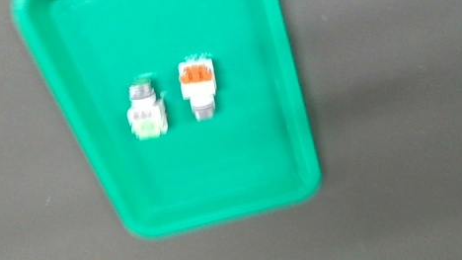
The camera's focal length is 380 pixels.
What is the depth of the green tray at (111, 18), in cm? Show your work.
Physical size ≈ 26.1 cm
Opposite edges: (68, 121), (289, 48)
Apparent size = √((289 − 68)² + (121 − 48)²) = 233 px
Depth = focal length × physical size ÷ apparent size = 380 × 26.1 ÷ 233 = 42.6 cm
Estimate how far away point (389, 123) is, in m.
0.475
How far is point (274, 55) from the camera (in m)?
0.414
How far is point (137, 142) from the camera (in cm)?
47.7
